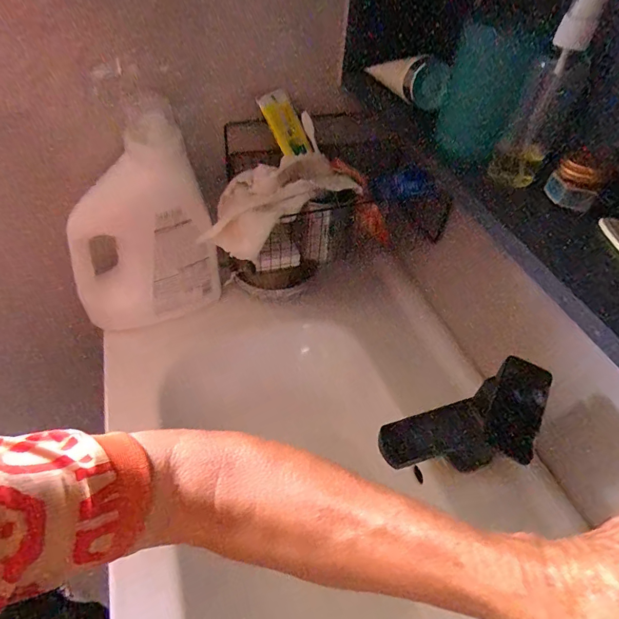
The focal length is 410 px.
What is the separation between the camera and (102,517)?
0.616 feet

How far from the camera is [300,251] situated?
0.528 meters

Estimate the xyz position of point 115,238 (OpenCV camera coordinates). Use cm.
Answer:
(-23.4, -8.5, 49.8)

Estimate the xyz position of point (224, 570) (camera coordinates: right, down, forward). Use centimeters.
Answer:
(-9.2, 28.1, 44.6)

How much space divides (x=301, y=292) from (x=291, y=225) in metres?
0.150

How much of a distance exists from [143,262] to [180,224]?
0.268ft

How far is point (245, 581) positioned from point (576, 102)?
53.8 centimetres

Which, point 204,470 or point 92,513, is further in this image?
point 204,470

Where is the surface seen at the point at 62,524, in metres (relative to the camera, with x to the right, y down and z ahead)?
(-0.106, 0.092, 0.178)

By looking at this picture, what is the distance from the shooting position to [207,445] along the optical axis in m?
0.227

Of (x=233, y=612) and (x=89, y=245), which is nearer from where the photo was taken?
(x=233, y=612)

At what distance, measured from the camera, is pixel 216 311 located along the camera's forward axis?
0.624 meters

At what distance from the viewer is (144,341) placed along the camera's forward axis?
24.27 inches

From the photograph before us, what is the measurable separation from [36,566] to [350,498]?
0.137 meters

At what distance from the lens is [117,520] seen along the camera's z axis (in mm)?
193

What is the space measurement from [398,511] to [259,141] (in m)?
0.537

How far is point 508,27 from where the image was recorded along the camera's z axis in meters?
0.430

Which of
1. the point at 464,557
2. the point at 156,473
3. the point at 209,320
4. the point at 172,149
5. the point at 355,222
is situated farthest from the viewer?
the point at 209,320

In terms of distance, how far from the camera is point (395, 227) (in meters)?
0.564

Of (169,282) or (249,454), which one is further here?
(169,282)

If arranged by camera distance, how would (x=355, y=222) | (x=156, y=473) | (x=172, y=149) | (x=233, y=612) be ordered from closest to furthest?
(x=156, y=473) → (x=233, y=612) → (x=172, y=149) → (x=355, y=222)

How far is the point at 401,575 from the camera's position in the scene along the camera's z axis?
171 mm

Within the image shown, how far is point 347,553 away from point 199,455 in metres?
0.090
